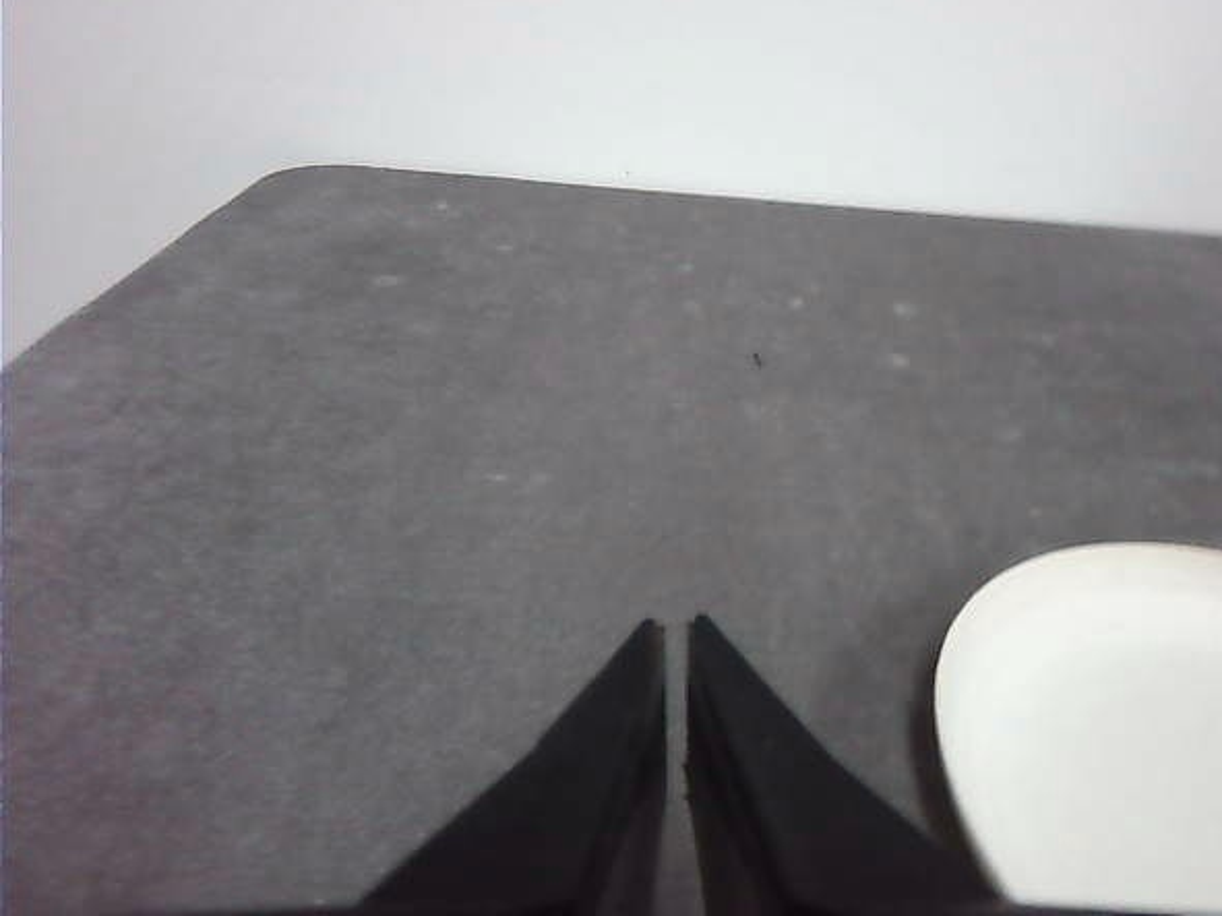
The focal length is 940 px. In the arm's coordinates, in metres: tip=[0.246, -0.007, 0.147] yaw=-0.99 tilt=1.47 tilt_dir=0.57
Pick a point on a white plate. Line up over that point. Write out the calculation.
White plate: pixel (1136, 722)
Going straight down, the gripper lands: below the image
Error right in the image: about 0.153 m
Error up in the image: about 0.124 m
Image right, in the arm's axes = (cos(yaw), sin(yaw)) = (cos(-0.99), sin(-0.99)) = (0.549, -0.836)
Image up, in the arm's axes = (-sin(yaw), cos(yaw)) = (0.836, 0.549)
Move = error right * image right + error up * image up = 0.153 * (0.549, -0.836) + 0.124 * (0.836, 0.549) = (0.188, -0.060) m
Goal = tip + move = (0.246, -0.007) + (0.188, -0.060) = (0.434, -0.067) m
Length of the move = sqrt(0.188^2 + (-0.060)^2) = 0.197 m
Lined up before the move (within 0.02 m)? 0.197 >= 0.02, so no
